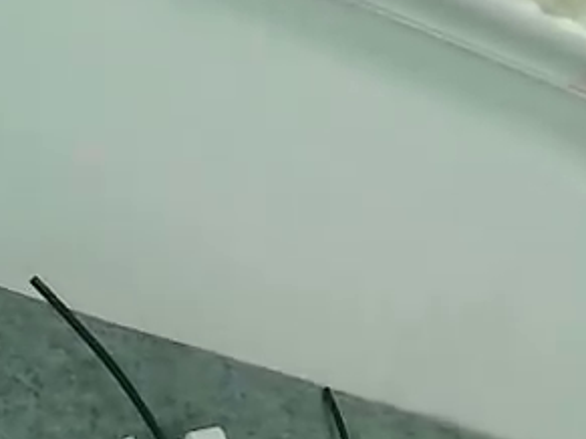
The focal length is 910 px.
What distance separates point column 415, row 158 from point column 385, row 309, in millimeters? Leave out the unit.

104

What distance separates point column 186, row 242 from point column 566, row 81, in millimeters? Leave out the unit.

196

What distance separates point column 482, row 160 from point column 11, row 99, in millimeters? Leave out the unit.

212

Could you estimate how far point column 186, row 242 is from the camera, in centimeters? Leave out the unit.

46.0

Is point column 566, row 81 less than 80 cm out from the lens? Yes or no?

yes

